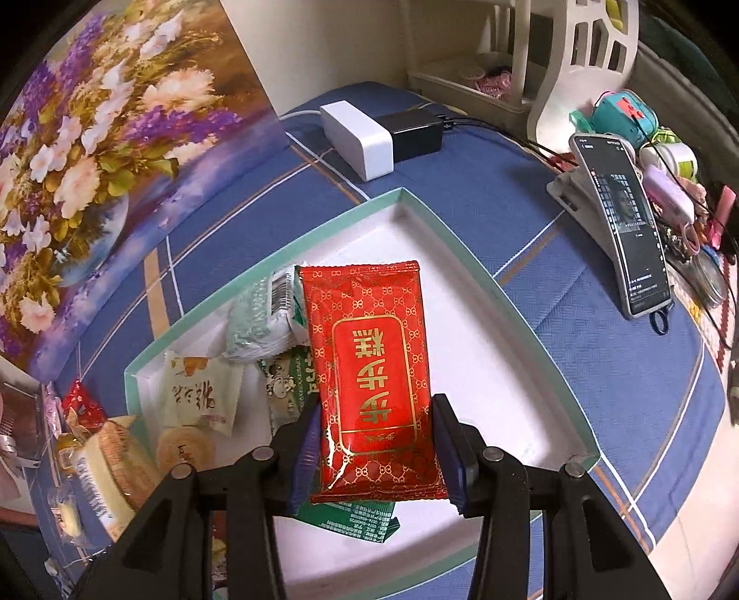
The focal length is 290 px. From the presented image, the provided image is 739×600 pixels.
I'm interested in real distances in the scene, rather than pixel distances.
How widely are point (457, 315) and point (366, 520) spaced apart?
0.14 m

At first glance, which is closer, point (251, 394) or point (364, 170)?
point (251, 394)

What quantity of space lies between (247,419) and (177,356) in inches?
3.44

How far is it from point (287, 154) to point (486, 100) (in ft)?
0.94

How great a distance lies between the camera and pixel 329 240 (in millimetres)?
208

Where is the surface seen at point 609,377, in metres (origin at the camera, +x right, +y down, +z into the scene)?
(0.175, 0.039, 0.154)

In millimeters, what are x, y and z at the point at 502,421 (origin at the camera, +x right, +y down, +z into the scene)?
(81, 61, 159)

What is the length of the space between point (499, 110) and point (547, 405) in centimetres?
37.8

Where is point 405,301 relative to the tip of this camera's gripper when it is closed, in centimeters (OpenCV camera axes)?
(1.4, -4.8, 0.3)

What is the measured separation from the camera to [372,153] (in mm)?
214

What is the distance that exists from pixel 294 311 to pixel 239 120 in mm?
261

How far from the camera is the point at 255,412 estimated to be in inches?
7.22

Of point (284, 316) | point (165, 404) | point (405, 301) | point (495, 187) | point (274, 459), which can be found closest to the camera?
point (274, 459)

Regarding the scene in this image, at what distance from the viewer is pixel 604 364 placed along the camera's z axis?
0.16 m

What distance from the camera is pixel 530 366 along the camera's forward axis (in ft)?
0.53

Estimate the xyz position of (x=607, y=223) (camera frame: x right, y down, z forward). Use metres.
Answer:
(0.189, -0.082, 0.160)

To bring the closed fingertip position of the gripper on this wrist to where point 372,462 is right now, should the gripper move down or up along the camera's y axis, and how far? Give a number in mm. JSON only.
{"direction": "down", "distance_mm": 19}

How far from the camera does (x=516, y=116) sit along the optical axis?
10.72 inches

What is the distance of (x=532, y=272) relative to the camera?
0.630 ft

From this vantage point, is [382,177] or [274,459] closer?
[274,459]

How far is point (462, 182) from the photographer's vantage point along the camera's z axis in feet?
0.76

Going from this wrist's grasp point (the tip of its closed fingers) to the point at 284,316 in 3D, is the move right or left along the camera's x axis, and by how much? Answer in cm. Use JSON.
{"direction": "left", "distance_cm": 5.3}

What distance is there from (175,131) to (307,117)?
18.5 cm

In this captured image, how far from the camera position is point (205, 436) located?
168 millimetres

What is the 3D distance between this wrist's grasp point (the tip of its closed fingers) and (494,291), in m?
0.10

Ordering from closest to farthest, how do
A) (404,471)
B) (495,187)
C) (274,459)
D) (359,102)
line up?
(274,459) → (404,471) → (495,187) → (359,102)
